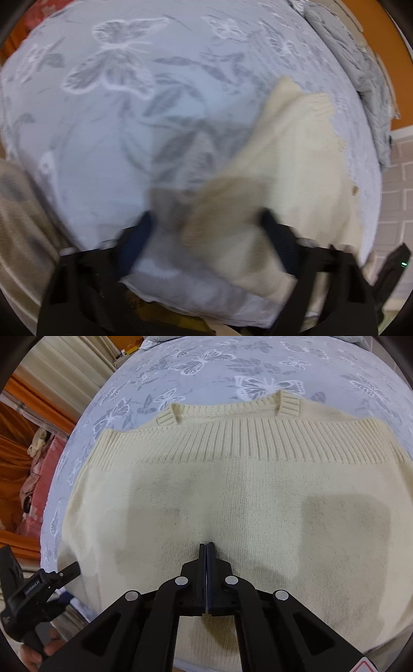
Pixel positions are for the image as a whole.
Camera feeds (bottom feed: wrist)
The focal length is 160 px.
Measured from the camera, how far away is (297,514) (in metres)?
0.112

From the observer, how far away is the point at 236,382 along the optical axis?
0.194 meters

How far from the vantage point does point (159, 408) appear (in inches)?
8.87

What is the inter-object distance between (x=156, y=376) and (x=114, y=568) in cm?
43.1

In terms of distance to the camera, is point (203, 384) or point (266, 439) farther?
point (203, 384)

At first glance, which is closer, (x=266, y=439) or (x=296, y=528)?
(x=296, y=528)

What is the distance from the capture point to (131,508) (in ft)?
0.524

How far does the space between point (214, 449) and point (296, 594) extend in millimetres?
148

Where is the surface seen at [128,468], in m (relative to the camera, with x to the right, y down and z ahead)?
(-0.099, -0.053, 0.179)

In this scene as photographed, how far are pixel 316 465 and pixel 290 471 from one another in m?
0.029

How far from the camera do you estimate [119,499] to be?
16.9cm

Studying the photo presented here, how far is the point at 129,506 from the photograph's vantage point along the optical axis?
161 mm

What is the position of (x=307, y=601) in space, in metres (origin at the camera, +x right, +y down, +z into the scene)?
(0.076, 0.069, 0.089)

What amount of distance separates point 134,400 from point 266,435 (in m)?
0.308

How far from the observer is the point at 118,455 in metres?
0.191

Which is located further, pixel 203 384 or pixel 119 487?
pixel 203 384

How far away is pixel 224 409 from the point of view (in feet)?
0.579
